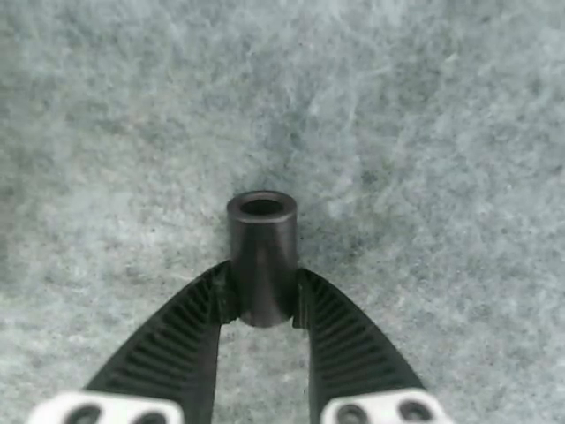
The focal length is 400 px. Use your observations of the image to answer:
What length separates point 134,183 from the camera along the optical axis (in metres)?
0.117

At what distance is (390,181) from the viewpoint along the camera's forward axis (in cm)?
11.7

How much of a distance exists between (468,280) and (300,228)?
56 millimetres

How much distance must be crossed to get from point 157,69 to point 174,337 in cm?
7.0

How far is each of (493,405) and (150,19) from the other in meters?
0.164

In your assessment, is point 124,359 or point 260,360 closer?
point 124,359

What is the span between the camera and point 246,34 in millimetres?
106

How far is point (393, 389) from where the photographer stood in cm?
7.9

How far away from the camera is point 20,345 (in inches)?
5.14

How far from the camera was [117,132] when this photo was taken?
11.3 cm

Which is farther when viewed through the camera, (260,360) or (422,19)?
(260,360)

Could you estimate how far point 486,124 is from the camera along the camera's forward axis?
113 mm

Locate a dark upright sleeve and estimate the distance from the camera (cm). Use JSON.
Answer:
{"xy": [261, 252], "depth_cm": 10.4}

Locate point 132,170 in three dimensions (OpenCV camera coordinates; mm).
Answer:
(-46, -12, 116)

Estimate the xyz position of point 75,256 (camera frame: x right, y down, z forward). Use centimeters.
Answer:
(-6.6, 1.4, 12.3)

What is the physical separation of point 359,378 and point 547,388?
9.8 centimetres

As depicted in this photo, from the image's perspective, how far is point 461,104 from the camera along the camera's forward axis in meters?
0.111
